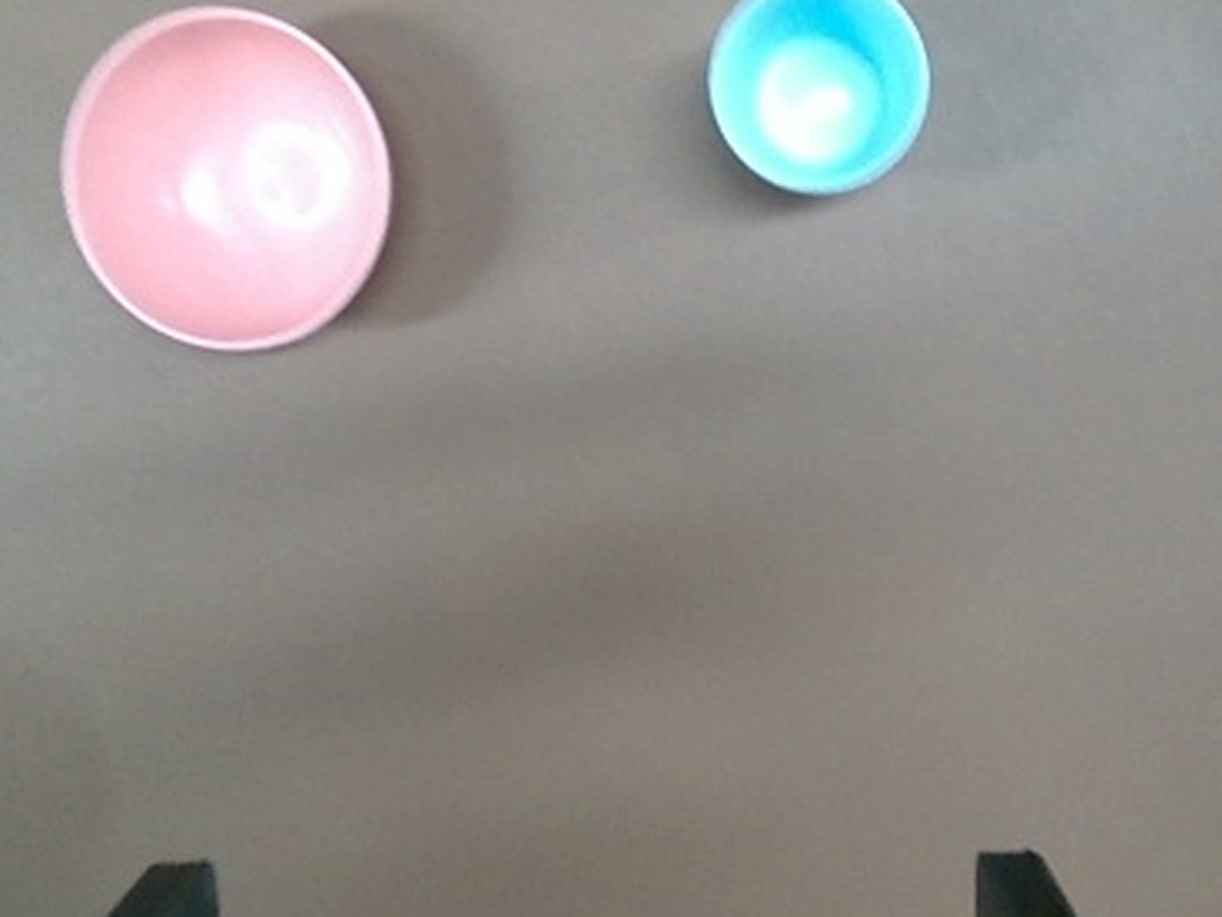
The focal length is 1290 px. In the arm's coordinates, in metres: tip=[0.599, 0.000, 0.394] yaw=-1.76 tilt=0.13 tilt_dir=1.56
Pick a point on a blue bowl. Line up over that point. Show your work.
Blue bowl: pixel (818, 58)
Where the gripper would land: (770, 415)
Gap right in the image: about 0.019 m
Gap up in the image: about 0.148 m
Image right, in the arm's axes = (cos(yaw), sin(yaw)) = (cos(-1.76), sin(-1.76)) = (-0.188, -0.982)
Image up, in the arm's axes = (-sin(yaw), cos(yaw)) = (0.982, -0.188)
Move = gap right * image right + gap up * image up = 0.019 * (-0.188, -0.982) + 0.148 * (0.982, -0.188) = (0.142, -0.046) m
Goal = tip + move = (0.599, 0.000) + (0.142, -0.046) = (0.741, -0.046) m
Length of the move = sqrt(0.142^2 + (-0.046)^2) = 0.149 m
Already lined up (within 0.02 m)? 0.149 >= 0.02, so no
